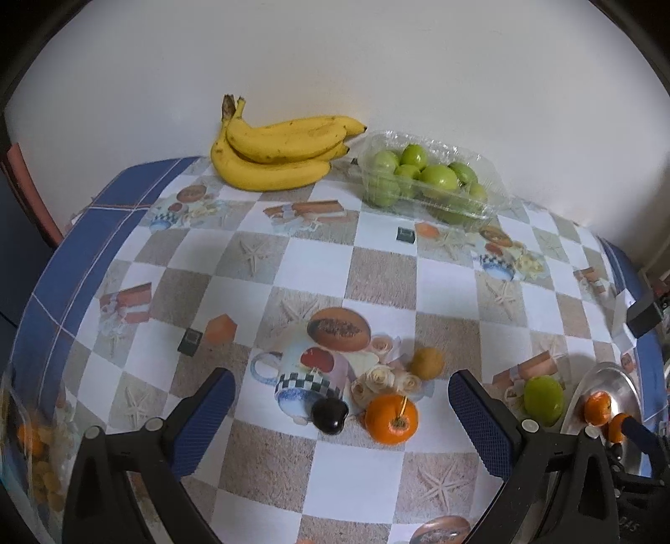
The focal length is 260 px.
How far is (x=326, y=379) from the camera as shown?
19.4 cm

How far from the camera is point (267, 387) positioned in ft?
0.618

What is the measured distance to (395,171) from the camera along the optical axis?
0.307 m

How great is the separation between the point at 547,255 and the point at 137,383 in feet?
1.711

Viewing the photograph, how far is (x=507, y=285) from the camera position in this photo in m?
0.248

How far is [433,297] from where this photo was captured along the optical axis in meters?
0.236

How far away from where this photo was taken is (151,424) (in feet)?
0.198

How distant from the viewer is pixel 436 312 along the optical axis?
0.228 m

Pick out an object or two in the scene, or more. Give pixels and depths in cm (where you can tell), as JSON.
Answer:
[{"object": "dark plum", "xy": [330, 415], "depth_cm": 16.2}, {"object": "steel bowl", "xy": [603, 372]}, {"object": "green apple", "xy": [543, 400], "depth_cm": 15.2}, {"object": "small brown fruit", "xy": [426, 363], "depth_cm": 18.4}]

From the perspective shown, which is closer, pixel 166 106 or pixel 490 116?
pixel 490 116

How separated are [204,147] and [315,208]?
0.958ft

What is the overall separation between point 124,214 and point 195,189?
145mm

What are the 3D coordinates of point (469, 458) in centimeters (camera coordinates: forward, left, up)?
(15.9, -10.6, -13.3)

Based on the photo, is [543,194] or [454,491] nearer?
[454,491]

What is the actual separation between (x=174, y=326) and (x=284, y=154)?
9.21 inches

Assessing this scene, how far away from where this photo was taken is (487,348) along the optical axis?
0.689ft

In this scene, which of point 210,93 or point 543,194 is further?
point 543,194

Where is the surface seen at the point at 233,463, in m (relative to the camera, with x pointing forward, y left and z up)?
(0.154, 0.081, -0.129)
